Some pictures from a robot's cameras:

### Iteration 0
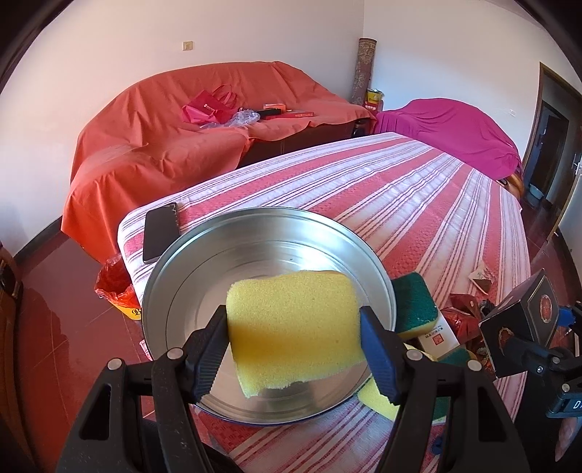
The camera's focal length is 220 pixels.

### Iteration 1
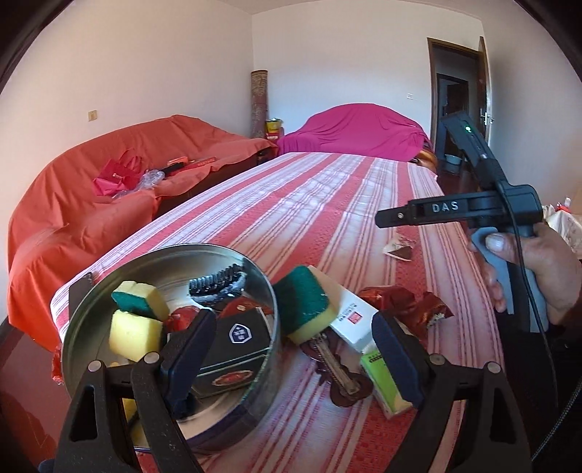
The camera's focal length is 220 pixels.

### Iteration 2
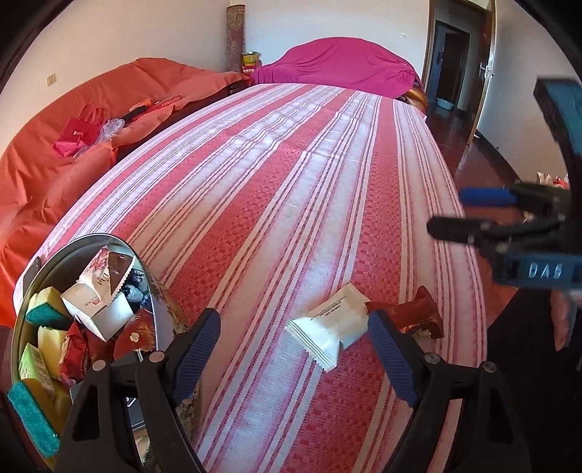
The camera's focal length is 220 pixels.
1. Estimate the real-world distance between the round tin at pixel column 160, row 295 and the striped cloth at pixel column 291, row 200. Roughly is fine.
199 mm.
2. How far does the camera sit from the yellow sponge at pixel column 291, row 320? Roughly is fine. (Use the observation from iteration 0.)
106 mm.
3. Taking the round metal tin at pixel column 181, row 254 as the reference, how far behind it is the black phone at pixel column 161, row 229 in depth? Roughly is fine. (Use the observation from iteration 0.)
96 mm.
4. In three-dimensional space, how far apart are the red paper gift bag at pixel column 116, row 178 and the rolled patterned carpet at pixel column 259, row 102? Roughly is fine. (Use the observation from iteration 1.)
2602 mm.
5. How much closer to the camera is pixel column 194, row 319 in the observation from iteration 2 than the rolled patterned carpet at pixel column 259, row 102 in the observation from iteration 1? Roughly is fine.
2631 mm.
